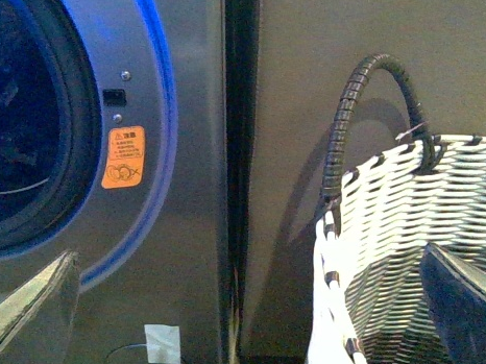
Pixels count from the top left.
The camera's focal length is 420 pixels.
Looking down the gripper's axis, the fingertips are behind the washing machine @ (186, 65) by 9in.
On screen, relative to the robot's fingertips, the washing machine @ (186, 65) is higher.
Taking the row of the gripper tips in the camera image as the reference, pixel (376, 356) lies below it.
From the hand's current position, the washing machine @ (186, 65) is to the left.
